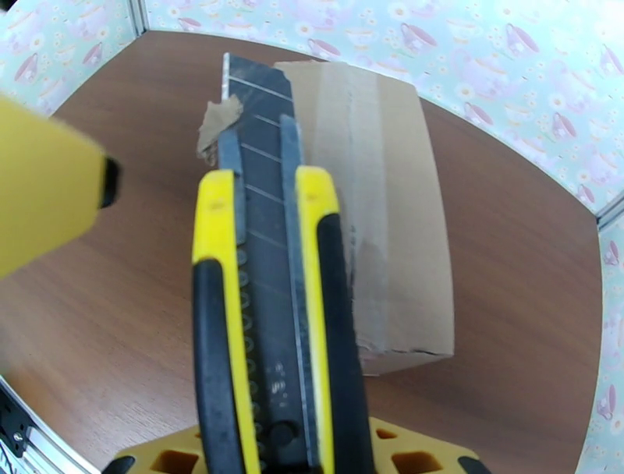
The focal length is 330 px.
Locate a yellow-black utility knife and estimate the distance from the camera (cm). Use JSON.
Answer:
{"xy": [264, 312], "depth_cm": 6.9}

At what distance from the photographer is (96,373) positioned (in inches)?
11.20

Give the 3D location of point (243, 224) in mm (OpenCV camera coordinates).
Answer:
(-13, -8, 74)

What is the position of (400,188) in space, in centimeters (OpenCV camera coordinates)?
(6.4, -4.7, 20.2)

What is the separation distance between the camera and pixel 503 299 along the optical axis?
365 millimetres

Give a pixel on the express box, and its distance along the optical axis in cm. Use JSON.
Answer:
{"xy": [390, 195], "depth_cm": 19.8}

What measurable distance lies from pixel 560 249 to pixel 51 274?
757 mm

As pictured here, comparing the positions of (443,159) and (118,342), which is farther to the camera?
(443,159)

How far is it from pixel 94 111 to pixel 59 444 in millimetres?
506

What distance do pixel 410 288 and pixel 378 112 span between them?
139 millimetres

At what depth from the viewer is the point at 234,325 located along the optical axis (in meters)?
0.061

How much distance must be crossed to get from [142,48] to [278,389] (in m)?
0.729

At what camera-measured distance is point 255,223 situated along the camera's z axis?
0.074 meters

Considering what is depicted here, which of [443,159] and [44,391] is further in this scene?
[443,159]

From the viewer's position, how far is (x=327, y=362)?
61mm

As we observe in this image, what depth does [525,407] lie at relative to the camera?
0.310 meters

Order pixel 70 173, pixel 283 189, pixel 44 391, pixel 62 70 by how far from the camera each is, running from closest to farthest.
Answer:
pixel 70 173, pixel 283 189, pixel 44 391, pixel 62 70

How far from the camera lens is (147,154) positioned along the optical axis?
1.296ft

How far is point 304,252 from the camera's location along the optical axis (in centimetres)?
6.9
